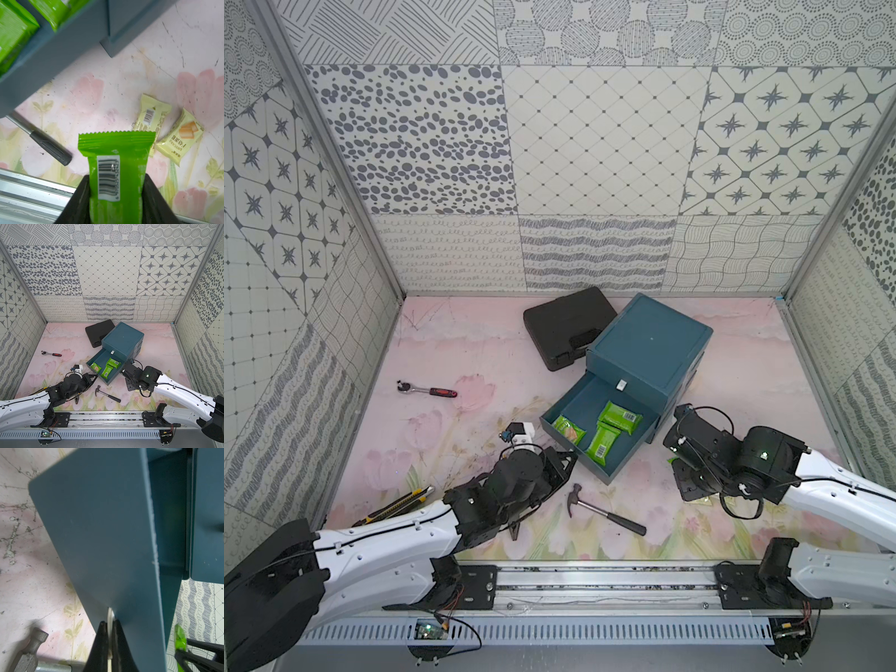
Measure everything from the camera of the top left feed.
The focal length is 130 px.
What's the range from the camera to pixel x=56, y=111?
22.8 cm.

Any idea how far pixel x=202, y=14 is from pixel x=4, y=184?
I get 45.4 cm.

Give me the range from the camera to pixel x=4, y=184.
The camera is 24.3 cm from pixel x=4, y=184.

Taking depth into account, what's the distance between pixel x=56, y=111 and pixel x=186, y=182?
The distance is about 27.4 cm.

